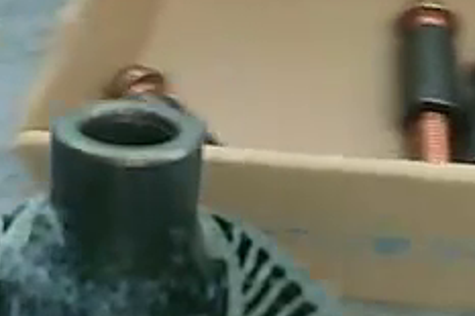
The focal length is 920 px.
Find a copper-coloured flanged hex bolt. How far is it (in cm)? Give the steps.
Pixel: (429, 70)
Edge pixels: (402, 80), (457, 78)
Span in pixels = sqrt((457 - 402)^2 + (80 - 78)^2) = 55 px
Actual span ≈ 1.6 cm
Depth = focal length * actual span / span in pixels = 920 * 1.6 / 55 = 26.8 cm
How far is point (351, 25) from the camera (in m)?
0.318
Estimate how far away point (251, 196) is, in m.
0.221
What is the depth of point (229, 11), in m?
0.333
